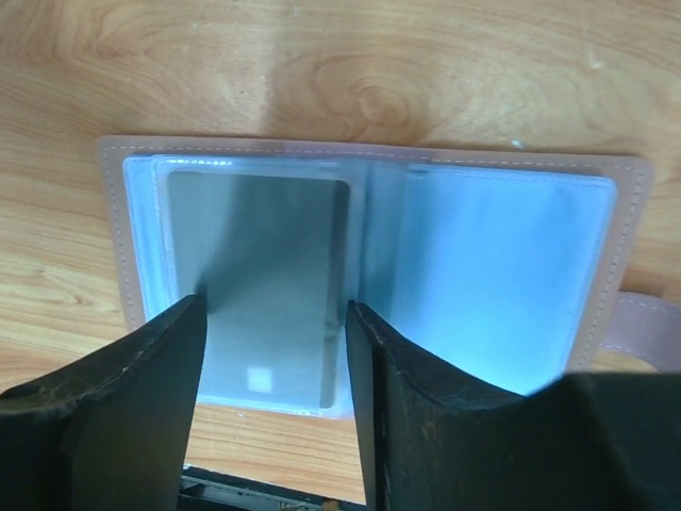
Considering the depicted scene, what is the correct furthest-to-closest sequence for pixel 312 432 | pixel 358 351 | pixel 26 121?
pixel 312 432 → pixel 26 121 → pixel 358 351

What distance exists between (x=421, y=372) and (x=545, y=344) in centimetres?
7.8

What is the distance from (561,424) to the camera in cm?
3.6

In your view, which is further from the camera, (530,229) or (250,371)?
(250,371)

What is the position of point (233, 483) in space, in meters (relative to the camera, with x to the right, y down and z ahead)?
(-0.052, 0.111, 0.216)

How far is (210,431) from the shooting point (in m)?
0.19

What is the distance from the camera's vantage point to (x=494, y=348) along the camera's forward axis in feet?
0.49

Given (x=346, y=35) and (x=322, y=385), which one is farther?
(x=322, y=385)

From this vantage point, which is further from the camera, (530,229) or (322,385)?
(322,385)

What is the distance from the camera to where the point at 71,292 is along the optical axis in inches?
6.47

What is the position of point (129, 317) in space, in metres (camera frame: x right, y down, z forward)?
(-0.080, 0.024, 0.166)

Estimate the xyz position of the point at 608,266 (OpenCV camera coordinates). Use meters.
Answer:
(0.076, 0.003, 0.139)

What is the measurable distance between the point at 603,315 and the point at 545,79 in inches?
2.85

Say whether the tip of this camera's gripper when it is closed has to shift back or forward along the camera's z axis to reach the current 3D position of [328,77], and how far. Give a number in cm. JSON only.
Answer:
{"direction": "back", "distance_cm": 2.2}

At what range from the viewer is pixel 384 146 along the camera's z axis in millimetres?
132

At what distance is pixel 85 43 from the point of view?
4.95 inches

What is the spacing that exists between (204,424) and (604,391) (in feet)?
0.60

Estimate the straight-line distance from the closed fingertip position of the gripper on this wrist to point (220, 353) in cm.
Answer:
2.9

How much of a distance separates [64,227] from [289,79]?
3.78 inches

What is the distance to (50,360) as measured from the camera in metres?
0.18

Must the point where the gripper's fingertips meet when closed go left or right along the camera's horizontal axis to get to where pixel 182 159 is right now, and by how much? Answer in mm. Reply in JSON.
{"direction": "left", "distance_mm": 25}

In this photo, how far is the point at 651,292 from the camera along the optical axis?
0.15 metres

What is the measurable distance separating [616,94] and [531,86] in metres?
0.02

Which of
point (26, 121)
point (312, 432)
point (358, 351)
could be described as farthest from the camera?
point (312, 432)

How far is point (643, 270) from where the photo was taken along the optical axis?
14.4cm

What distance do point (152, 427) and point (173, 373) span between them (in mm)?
17

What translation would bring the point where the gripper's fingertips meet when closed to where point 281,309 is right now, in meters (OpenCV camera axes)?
(0.002, 0.000, 0.000)
